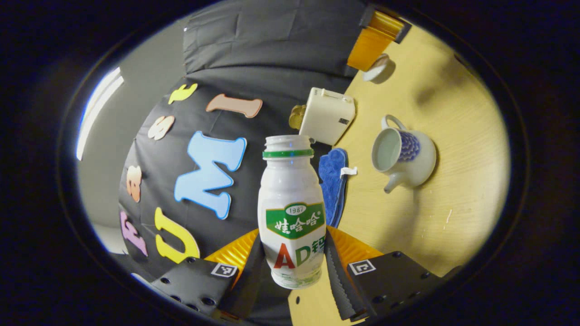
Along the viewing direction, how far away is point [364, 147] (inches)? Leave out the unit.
14.2
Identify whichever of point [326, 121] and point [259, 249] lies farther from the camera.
point [326, 121]
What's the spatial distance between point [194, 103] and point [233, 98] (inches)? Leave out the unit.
10.5
